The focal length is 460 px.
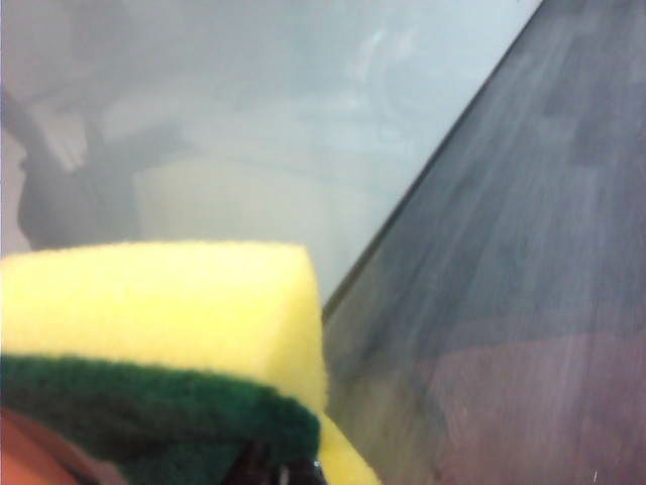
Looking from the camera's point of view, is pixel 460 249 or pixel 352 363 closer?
pixel 352 363

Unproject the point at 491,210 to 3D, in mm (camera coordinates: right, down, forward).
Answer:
(589, -111, 1670)

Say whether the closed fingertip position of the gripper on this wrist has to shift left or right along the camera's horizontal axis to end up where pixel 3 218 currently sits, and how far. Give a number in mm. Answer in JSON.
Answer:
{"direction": "left", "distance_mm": 350}

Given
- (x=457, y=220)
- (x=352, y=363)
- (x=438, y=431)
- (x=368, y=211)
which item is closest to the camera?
(x=438, y=431)

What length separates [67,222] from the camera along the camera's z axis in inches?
22.87

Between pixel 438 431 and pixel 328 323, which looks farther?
pixel 328 323

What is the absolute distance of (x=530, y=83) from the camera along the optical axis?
2.572 metres

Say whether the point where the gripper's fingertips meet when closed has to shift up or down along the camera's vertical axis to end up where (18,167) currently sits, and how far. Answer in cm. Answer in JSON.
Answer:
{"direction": "up", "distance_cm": 12.0}

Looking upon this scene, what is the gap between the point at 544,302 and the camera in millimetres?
1285

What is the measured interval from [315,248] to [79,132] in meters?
0.685

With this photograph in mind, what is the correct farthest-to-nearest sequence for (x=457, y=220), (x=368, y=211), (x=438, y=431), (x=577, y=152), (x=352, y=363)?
(x=577, y=152), (x=457, y=220), (x=368, y=211), (x=352, y=363), (x=438, y=431)

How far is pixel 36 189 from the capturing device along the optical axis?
0.539 m

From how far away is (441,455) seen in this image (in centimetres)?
99.3

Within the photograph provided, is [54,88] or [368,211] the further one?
[368,211]

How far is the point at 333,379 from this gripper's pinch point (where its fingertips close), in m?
1.138

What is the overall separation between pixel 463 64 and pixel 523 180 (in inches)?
25.75

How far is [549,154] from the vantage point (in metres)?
1.933

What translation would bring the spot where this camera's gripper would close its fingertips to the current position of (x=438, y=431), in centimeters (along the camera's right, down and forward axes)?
(25.5, 39.0, 93.8)

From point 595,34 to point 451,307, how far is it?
272.9cm

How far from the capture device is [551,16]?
11.741 ft

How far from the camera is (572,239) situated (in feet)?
4.851

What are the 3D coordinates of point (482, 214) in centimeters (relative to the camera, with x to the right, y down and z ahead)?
(55.7, -9.5, 166.0)

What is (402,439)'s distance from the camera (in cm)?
103.4

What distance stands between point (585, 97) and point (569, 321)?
1.582m

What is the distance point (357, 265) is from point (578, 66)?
208.9 centimetres

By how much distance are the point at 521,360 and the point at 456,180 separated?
90.7 cm

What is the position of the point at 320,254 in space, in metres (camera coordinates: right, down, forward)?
(-0.022, 0.034, 1.216)
